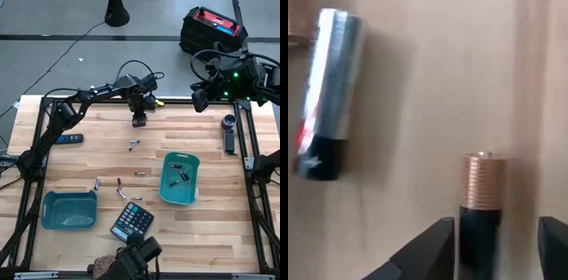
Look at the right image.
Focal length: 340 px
The estimated length of the silvery battery near column 329, row 94 is 4.9 cm.
The range from the camera to the silvery battery near column 329, row 94 is 9.3 cm.
